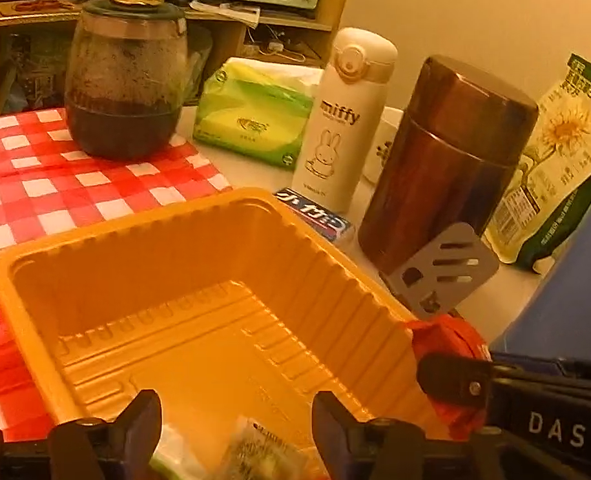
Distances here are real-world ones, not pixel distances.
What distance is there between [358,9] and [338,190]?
3.016 ft

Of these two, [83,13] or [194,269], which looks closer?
[194,269]

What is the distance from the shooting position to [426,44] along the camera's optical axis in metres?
1.075

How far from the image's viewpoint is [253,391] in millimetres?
298

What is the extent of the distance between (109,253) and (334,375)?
0.565ft

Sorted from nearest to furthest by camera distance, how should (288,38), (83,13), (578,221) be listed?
1. (83,13)
2. (578,221)
3. (288,38)

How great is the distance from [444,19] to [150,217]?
97.8 cm

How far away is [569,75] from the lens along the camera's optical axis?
539mm

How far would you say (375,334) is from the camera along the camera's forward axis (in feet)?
1.004

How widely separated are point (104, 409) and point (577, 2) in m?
1.021

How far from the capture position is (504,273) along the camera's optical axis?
519 millimetres

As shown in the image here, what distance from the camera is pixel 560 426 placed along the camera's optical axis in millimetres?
111

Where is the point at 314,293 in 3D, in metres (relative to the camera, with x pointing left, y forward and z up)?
(-0.014, 0.336, -0.037)

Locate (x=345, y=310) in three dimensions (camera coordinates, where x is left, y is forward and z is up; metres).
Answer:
(-0.034, 0.321, -0.047)

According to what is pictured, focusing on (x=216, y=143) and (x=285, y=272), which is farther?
(x=216, y=143)

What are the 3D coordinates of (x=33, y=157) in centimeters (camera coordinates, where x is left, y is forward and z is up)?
(26.8, 44.2, 9.1)

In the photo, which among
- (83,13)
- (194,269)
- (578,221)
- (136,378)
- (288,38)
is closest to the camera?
(136,378)

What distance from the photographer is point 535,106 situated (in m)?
0.366

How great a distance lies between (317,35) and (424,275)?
1121 mm

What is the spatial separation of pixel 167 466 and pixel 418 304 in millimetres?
219

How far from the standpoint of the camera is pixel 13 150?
44.4 cm

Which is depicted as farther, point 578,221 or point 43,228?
point 578,221

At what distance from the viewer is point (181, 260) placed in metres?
0.332
